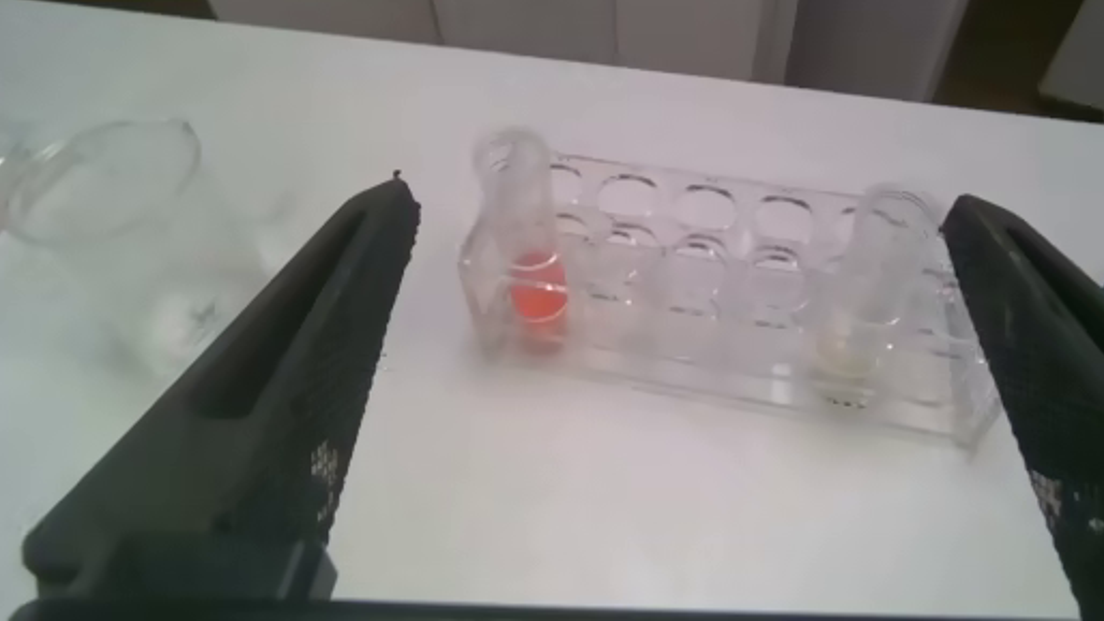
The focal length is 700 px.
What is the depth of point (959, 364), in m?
0.312
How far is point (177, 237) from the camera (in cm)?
30.4
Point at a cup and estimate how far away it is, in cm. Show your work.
Pixel: (119, 205)
Endpoints: (85, 288), (202, 168)
Size in pixels = sqrt((202 - 85)**2 + (288 - 168)**2) = 168 px
Actual size ~ 6.9 cm
Distance = focal length * actual size / size in pixels = 700 * 6.9 / 168 = 28.8 cm
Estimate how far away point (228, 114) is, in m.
0.476
